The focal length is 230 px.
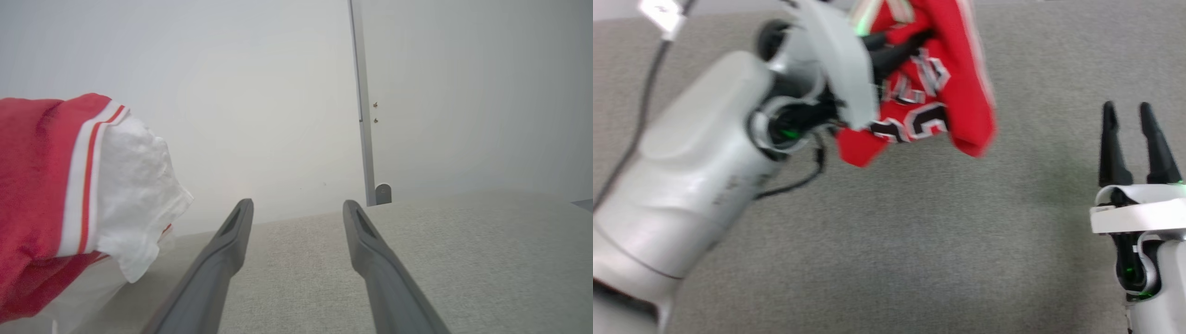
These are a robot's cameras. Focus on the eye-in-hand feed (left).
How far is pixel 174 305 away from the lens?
0.197 ft

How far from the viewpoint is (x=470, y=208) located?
31.2 cm

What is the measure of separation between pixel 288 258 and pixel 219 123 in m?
0.353

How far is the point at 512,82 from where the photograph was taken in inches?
20.39

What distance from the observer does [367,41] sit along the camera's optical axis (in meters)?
0.495

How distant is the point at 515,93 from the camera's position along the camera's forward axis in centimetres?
52.6

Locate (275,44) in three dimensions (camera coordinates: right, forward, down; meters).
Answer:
(-0.041, 0.462, -0.246)

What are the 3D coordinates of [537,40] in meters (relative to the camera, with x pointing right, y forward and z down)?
(0.534, 0.481, -0.278)

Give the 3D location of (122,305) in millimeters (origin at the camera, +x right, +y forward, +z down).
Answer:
(-209, 271, 168)

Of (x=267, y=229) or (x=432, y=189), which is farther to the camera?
(x=432, y=189)

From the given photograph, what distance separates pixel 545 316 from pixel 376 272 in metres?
0.211

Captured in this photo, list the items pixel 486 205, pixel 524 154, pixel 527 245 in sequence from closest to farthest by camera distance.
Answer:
1. pixel 527 245
2. pixel 486 205
3. pixel 524 154

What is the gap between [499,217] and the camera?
28.5 cm

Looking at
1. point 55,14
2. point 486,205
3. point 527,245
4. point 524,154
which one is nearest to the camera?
point 527,245

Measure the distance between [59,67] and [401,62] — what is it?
2.427ft

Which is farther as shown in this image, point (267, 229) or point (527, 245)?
point (267, 229)

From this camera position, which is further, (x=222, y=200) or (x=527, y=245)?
(x=222, y=200)

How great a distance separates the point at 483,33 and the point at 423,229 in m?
0.486

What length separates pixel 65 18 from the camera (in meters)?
0.434

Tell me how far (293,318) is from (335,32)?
0.481 m

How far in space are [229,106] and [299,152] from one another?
0.185 metres

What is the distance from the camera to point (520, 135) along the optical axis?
0.560m

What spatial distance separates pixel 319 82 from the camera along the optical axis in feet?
1.602
